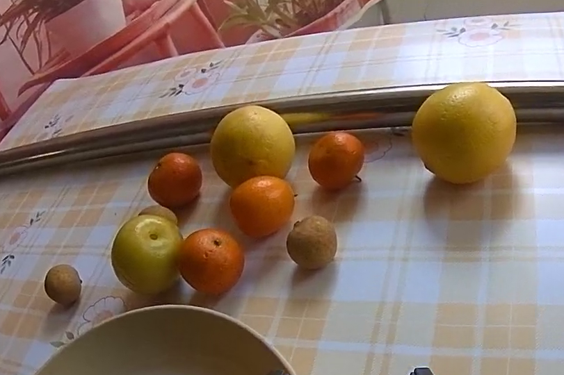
Input: Between the lemon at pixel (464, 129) and the orange at pixel (263, 201), which is tinier in actual size?
Output: The orange
Input: To place the green apple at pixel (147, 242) at the orange at pixel (263, 201), which direction across the image would it travel, left or right?
Output: Right
Input: Answer right or left: where is the lemon relative to the green apple in the photo?
Output: Right
Input: Against the orange at pixel (263, 201), is the lemon down or up in the picture?
Output: Up
Input: To be placed on the green apple, does the lemon have to go down or up in the frame?
Output: Down
